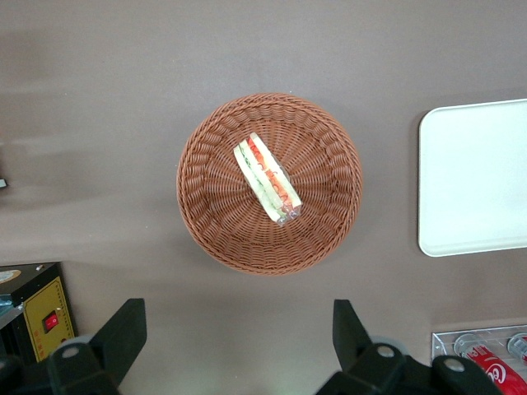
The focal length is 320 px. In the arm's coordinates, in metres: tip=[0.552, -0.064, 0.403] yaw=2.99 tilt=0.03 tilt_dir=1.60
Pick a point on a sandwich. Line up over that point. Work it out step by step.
Sandwich: at (268, 178)
Where the gripper would land: (254, 196)
Error right in the picture ≈ 0.020 m
Error up in the picture ≈ 0.025 m
Picture right, in the arm's axes = (cos(yaw), sin(yaw)) = (cos(2.99), sin(2.99)) = (-0.989, 0.151)
Picture up, in the arm's axes = (-sin(yaw), cos(yaw)) = (-0.151, -0.989)
Move = error right × picture right + error up × picture up = 0.020 × (-0.989, 0.151) + 0.025 × (-0.151, -0.989) = (-0.024, -0.022) m
Goal = tip + move = (0.552, -0.064) + (-0.024, -0.022) = (0.528, -0.086) m
Distance to move = √((-0.024)² + (-0.022)²) = 0.033 m
Lined up before the move (within 0.02 m)? 0.033 ≥ 0.02, so no
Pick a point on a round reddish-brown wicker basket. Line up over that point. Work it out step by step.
Round reddish-brown wicker basket: at (209, 221)
Where the gripper would land: (254, 196)
Error right in the picture ≈ -0.080 m
Error up in the picture ≈ -0.058 m
Picture right, in the arm's axes = (cos(yaw), sin(yaw)) = (cos(2.99), sin(2.99)) = (-0.989, 0.151)
Picture up, in the arm's axes = (-sin(yaw), cos(yaw)) = (-0.151, -0.989)
Move = error right × picture right + error up × picture up = -0.080 × (-0.989, 0.151) + (-0.058) × (-0.151, -0.989) = (0.088, 0.045) m
Goal = tip + move = (0.552, -0.064) + (0.088, 0.045) = (0.640, -0.019) m
Distance to move = √(0.088² + 0.045²) = 0.099 m
Lined up before the move (within 0.02 m)? 0.099 ≥ 0.02, so no
